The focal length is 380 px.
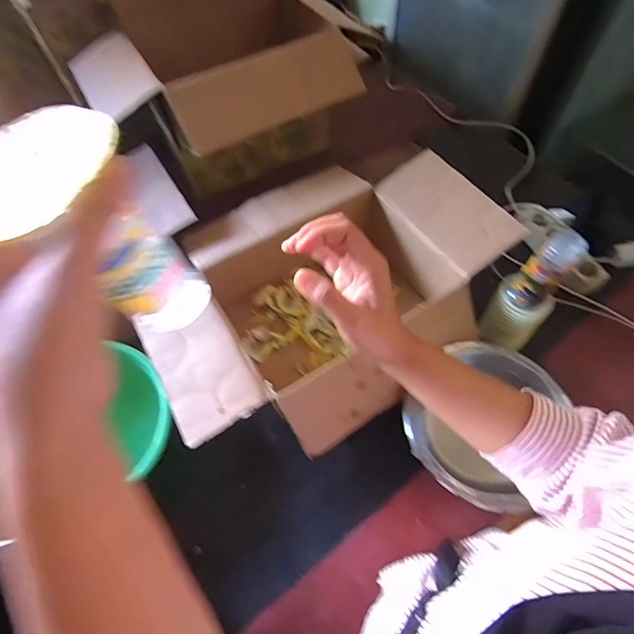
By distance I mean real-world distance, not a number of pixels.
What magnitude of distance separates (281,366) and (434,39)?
44.38 inches

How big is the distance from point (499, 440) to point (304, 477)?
32.8 centimetres

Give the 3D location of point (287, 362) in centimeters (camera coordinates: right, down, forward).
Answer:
(-4.9, 7.6, 65.0)

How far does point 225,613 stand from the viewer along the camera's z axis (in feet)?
1.587

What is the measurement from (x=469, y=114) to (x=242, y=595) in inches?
55.69

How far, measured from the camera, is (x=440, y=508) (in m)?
0.535

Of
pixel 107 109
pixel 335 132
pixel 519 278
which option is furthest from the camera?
pixel 335 132

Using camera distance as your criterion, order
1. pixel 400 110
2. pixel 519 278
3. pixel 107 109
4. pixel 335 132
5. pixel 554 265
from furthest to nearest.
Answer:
pixel 400 110
pixel 335 132
pixel 107 109
pixel 519 278
pixel 554 265

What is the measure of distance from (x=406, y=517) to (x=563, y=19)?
1.065 m

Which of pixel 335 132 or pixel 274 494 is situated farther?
pixel 335 132

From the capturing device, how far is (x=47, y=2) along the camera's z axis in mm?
703

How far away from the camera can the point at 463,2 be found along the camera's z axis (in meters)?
1.015

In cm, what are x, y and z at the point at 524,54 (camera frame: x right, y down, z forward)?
(53.2, -67.4, 98.6)

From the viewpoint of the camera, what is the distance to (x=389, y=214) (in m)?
0.668

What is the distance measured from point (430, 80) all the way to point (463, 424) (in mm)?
1287

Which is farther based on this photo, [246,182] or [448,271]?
[246,182]

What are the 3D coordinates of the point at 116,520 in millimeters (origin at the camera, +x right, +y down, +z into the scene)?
(-83, 85, 159)

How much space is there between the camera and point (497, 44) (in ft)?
3.358

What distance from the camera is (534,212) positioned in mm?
763

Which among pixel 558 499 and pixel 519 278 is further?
pixel 519 278

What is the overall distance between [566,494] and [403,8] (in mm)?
1368

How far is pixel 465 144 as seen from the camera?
101.4 centimetres

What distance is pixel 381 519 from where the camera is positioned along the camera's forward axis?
21.01 inches
